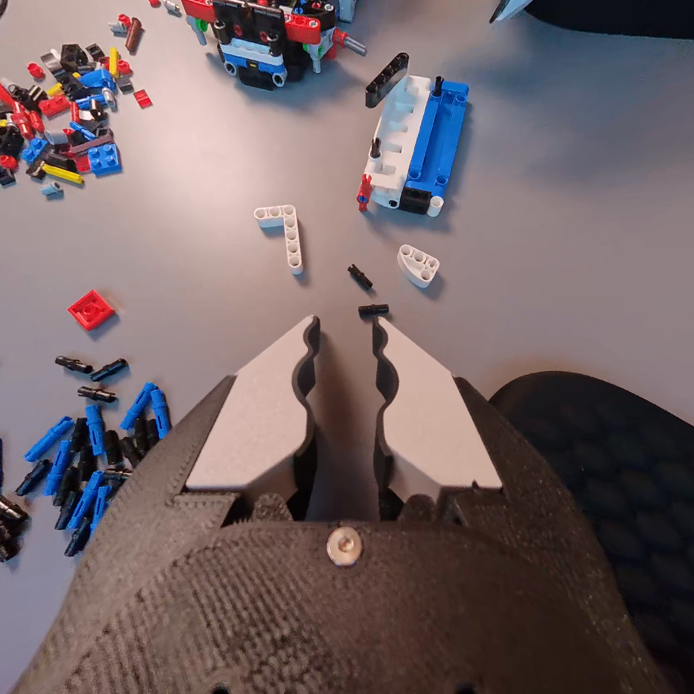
**More than 30 centimetres between the camera and the white L-shaped beam at (287, 232)?**
no

**As seen in the photo, which lies farther from the camera: the black pin at (373, 309) or the spot at pixel (191, 72)?**
spot at pixel (191, 72)

**Given 9 centimetres, is the spot at pixel (339, 513) nearer the camera than that?**
no

**Report the point-to-point distance between the white L-shaped beam at (287, 232) and the spot at pixel (606, 266). Measure in cm. Number only.**
18.3

**What depth would a depth sensor at the camera report for the partly built chassis at (266, 41) in cm? Number only.**
17.2

